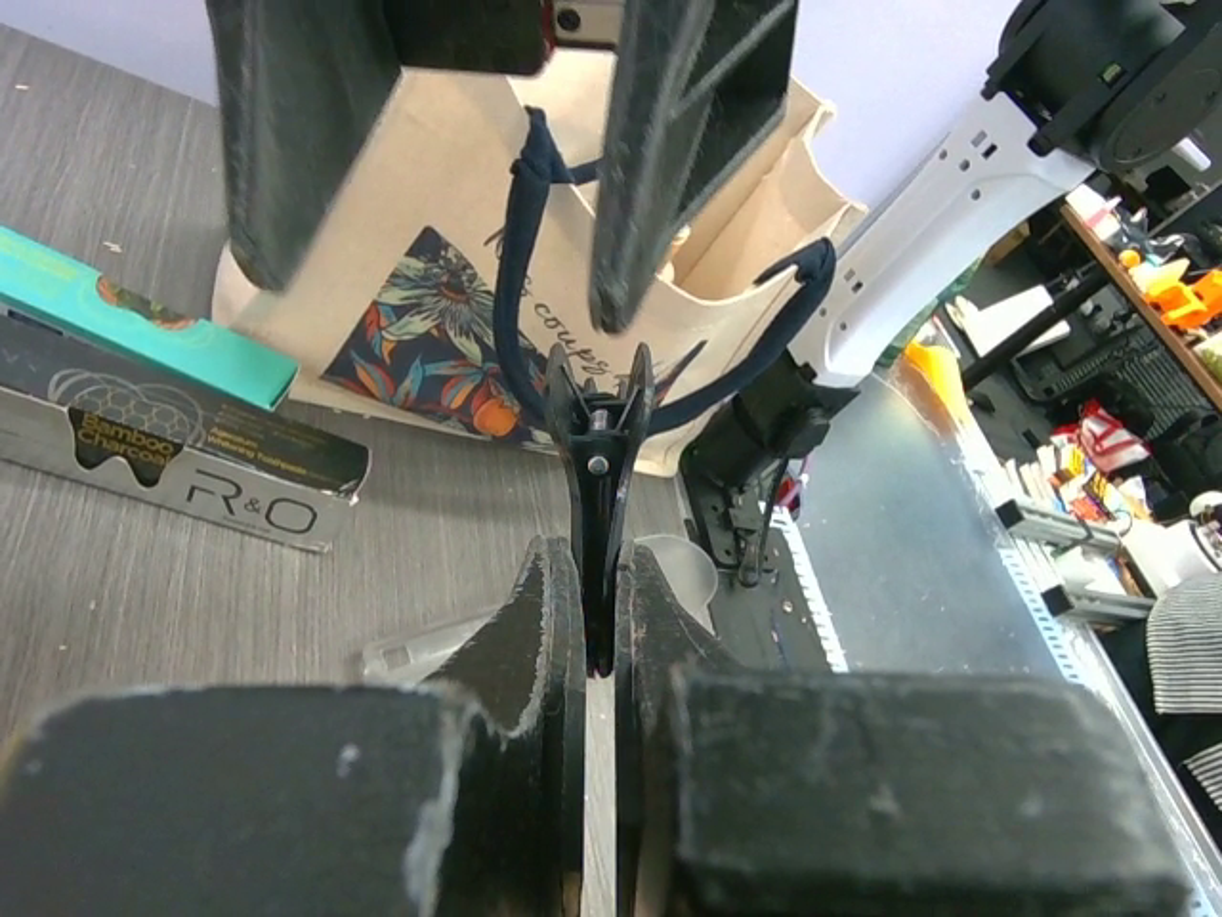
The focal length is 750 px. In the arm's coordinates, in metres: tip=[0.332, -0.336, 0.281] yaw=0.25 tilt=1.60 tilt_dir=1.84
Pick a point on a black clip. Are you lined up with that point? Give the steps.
Black clip: pixel (600, 428)
Going straight down, the gripper lands at: (302, 860)
Error right in the picture ≈ -0.008 m (as if seen from straight overhead; perspective puts the point's pixel right of the landing spot)
Error up in the picture ≈ 0.018 m
Picture right, in the arm's axes = (cos(yaw), sin(yaw)) = (cos(0.25), sin(0.25)) = (0.969, 0.247)
Picture up, in the arm's axes = (-sin(yaw), cos(yaw)) = (-0.247, 0.969)
Move = error right · picture right + error up · picture up = -0.008 · (0.969, 0.247) + 0.018 · (-0.247, 0.969) = (-0.012, 0.015) m
Goal = tip + move = (0.332, -0.336) + (-0.012, 0.015) = (0.320, -0.321) m
Distance to move = √((-0.012)² + 0.015²) = 0.019 m
Lined up (within 0.02 m)? 0.019 < 0.02, so yes
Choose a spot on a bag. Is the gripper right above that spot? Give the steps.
Bag: pixel (384, 314)
Going straight down, the gripper lands at: (302, 860)
Error right in the picture ≈ -0.040 m (as if seen from straight overhead; perspective puts the point's pixel right of the landing spot)
Error up in the picture ≈ 0.251 m
Picture right, in the arm's axes = (cos(yaw), sin(yaw)) = (cos(0.25), sin(0.25)) = (0.969, 0.247)
Picture up, in the arm's axes = (-sin(yaw), cos(yaw)) = (-0.247, 0.969)
Move = error right · picture right + error up · picture up = -0.040 · (0.969, 0.247) + 0.251 · (-0.247, 0.969) = (-0.101, 0.233) m
Goal = tip + move = (0.332, -0.336) + (-0.101, 0.233) = (0.231, -0.103) m
Distance to move = √((-0.101)² + 0.233²) = 0.254 m
Lined up (within 0.02 m)? 0.254 ≥ 0.02, so no
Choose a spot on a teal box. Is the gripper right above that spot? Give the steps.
Teal box: pixel (48, 287)
Going straight down, the gripper lands at: (302, 860)
Error right in the picture ≈ -0.190 m
Error up in the picture ≈ 0.216 m
Picture right, in the arm's axes = (cos(yaw), sin(yaw)) = (cos(0.25), sin(0.25)) = (0.969, 0.247)
Picture up, in the arm's axes = (-sin(yaw), cos(yaw)) = (-0.247, 0.969)
Move = error right · picture right + error up · picture up = -0.190 · (0.969, 0.247) + 0.216 · (-0.247, 0.969) = (-0.237, 0.162) m
Goal = tip + move = (0.332, -0.336) + (-0.237, 0.162) = (0.095, -0.174) m
Distance to move = √((-0.237)² + 0.162²) = 0.287 m
Lined up (within 0.02 m)? 0.287 ≥ 0.02, so no
